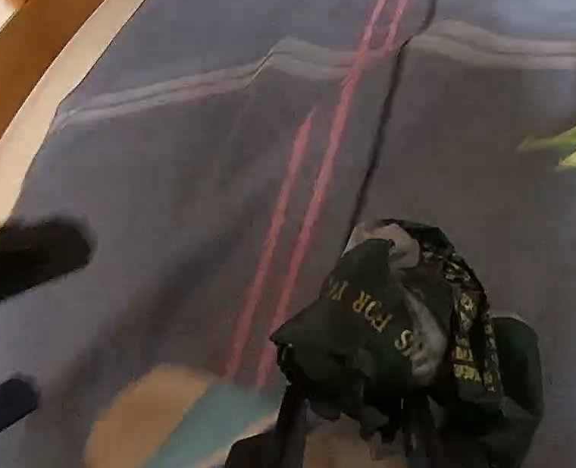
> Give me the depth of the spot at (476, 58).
20.6 cm
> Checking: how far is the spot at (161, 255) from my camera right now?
22.5 cm
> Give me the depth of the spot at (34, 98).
39.1 cm
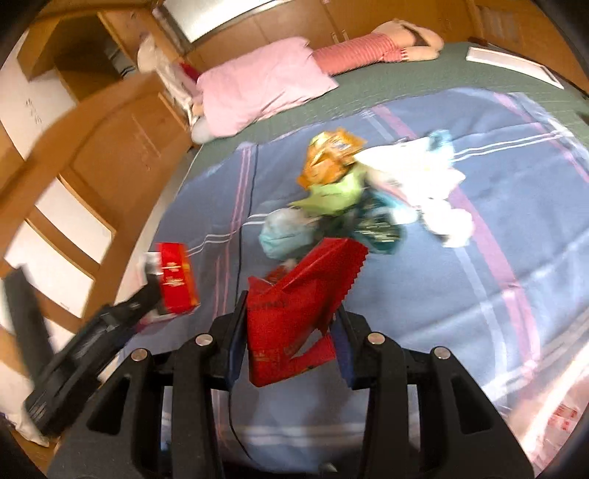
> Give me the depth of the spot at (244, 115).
68.4 cm
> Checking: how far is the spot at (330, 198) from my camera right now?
28.0 cm
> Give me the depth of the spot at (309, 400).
17.5 cm
